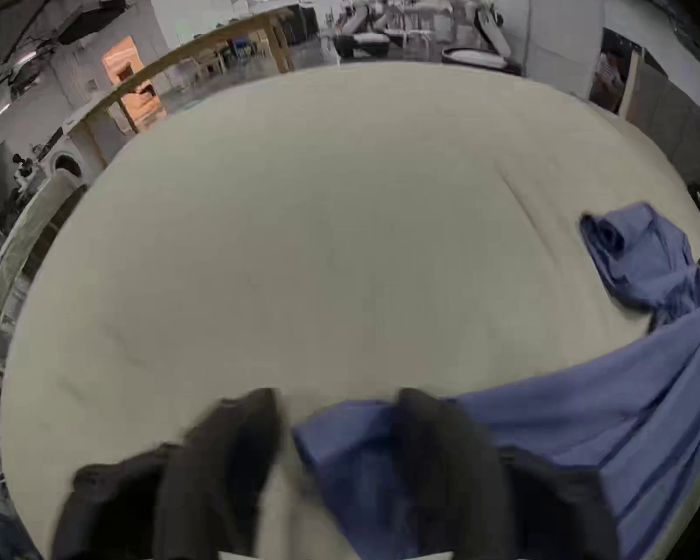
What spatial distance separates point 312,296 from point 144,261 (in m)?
0.18

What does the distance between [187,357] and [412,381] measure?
0.14 meters

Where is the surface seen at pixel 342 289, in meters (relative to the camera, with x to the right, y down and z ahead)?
(-0.004, 0.006, 0.150)

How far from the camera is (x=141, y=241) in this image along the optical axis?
0.20 meters

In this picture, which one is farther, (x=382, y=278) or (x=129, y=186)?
(x=129, y=186)

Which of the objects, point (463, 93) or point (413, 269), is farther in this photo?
point (463, 93)

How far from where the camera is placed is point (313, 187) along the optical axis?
0.661ft

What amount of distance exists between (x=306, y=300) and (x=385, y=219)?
0.08m

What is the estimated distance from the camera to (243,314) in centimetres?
14.7

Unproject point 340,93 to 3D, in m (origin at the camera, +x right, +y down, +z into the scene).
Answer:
(-0.012, -0.322, 0.348)

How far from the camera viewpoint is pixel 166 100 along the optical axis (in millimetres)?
3594

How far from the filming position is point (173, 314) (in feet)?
0.50

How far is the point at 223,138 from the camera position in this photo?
1.010 feet

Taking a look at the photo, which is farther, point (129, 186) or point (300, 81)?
point (300, 81)

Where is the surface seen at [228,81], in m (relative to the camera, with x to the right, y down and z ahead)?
(-2.147, -3.683, 3.180)

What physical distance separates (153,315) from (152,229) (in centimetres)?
11.6

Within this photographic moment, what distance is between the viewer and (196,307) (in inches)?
6.02

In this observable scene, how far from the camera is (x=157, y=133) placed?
18.32 inches

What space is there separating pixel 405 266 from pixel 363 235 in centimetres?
3.8

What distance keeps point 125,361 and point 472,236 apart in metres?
0.28

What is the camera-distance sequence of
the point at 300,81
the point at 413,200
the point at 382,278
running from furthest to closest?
1. the point at 300,81
2. the point at 413,200
3. the point at 382,278

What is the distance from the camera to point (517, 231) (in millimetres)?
160

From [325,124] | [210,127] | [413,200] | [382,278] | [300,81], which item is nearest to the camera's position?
[382,278]
